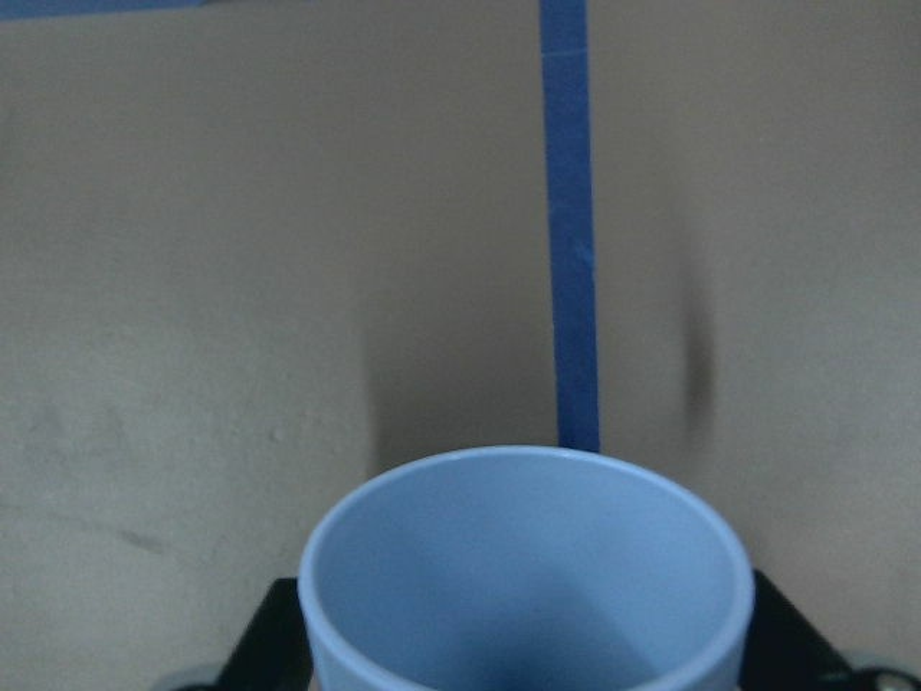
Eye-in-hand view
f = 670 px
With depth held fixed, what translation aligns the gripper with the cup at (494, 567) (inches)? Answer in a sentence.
I'd say 0.2 inches to the left and 0.3 inches up.
